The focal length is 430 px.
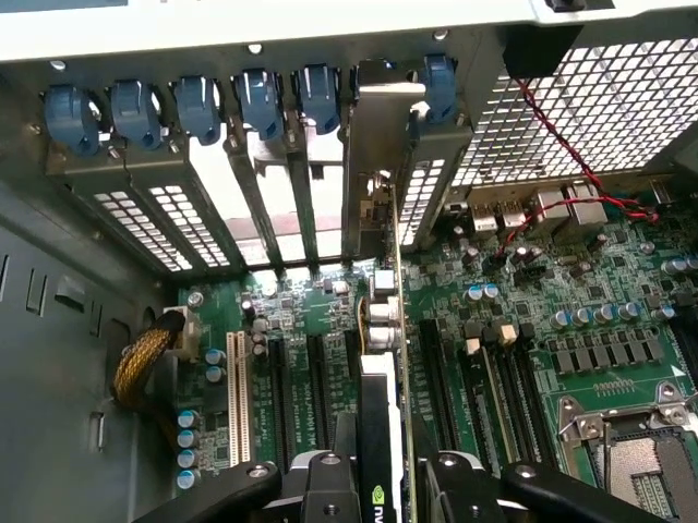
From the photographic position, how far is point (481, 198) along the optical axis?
0.242 metres

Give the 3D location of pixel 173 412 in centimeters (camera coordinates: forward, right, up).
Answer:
(21.8, -8.9, -7.5)

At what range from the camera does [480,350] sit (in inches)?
8.27

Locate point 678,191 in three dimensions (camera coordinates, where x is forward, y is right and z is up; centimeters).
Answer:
(25.1, 19.6, 4.5)

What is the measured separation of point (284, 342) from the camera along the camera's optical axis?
229 millimetres

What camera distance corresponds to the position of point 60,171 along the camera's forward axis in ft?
0.472

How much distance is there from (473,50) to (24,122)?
0.485 ft

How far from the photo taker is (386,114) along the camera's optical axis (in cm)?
14.4

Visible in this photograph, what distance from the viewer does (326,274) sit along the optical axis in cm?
25.0

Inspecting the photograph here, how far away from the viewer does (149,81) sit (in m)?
0.137

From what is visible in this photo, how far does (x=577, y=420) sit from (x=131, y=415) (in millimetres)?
216

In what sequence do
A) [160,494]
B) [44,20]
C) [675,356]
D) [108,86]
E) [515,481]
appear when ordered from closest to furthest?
1. [515,481]
2. [44,20]
3. [108,86]
4. [160,494]
5. [675,356]

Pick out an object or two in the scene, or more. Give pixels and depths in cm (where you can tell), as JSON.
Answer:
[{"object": "blue clips", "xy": [135, 113], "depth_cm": 13.6}, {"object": "red wire", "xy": [570, 149]}, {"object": "graphics card", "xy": [377, 420]}]

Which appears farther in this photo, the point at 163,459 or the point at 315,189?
the point at 163,459

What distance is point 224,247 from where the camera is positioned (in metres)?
0.217

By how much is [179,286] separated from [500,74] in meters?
0.193

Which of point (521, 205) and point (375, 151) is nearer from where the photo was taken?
point (375, 151)

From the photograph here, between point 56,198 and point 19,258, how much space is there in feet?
0.100
